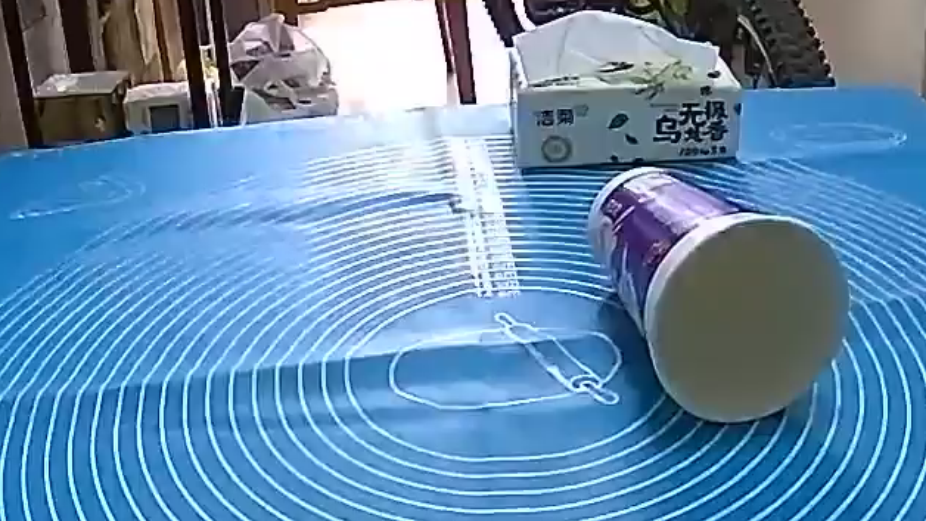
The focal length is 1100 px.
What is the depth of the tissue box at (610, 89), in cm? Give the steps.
Physical size: about 13.4 cm
Edge pixels: (512, 92), (739, 86)
Apparent size = sqrt((739 - 512)^2 + (92 - 86)^2) = 227 px
Depth = focal length * physical size / apparent size = 1100 * 13.4 / 227 = 64.9 cm
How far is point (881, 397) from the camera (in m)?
0.427
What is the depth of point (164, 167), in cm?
69.4
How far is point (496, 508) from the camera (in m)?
0.386
